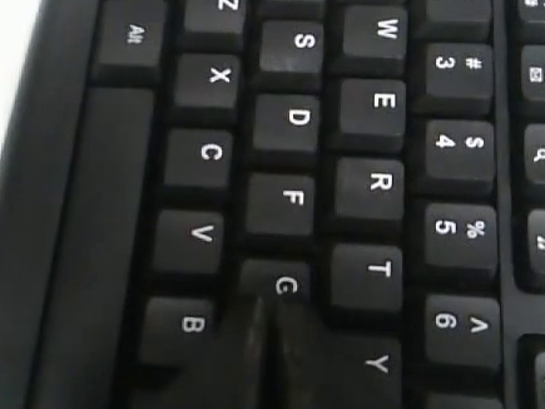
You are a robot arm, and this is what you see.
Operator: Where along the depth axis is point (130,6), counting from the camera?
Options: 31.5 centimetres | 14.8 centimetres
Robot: 14.8 centimetres
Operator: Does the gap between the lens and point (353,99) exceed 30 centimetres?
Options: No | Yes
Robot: No
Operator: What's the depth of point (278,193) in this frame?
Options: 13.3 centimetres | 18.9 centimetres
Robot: 13.3 centimetres
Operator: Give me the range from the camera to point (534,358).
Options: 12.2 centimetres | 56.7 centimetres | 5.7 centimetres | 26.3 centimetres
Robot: 12.2 centimetres
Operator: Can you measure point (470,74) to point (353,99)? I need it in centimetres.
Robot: 2.6 centimetres
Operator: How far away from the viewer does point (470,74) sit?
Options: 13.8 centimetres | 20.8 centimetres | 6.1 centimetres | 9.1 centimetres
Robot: 13.8 centimetres
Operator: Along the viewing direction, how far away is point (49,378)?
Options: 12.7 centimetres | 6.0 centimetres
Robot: 12.7 centimetres
